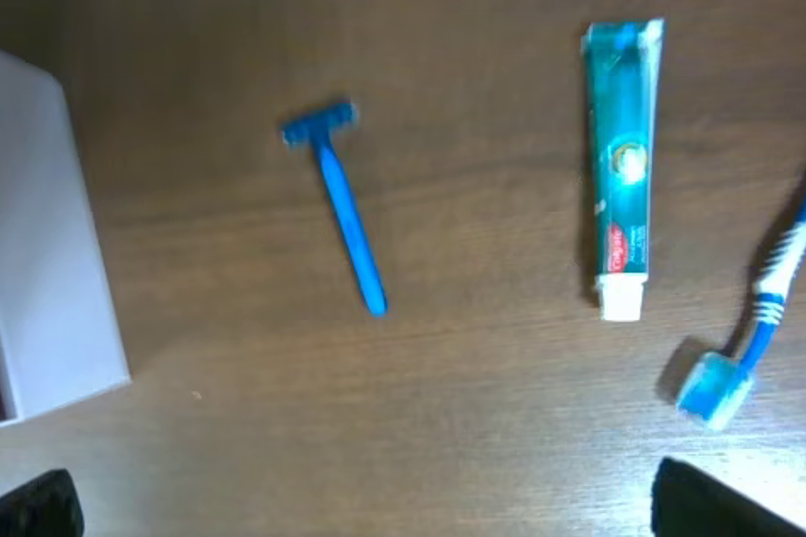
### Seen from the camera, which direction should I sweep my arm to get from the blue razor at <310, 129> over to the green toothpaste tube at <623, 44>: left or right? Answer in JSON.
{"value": "right"}

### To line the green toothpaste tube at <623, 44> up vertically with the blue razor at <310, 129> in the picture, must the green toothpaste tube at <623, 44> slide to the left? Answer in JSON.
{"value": "yes"}

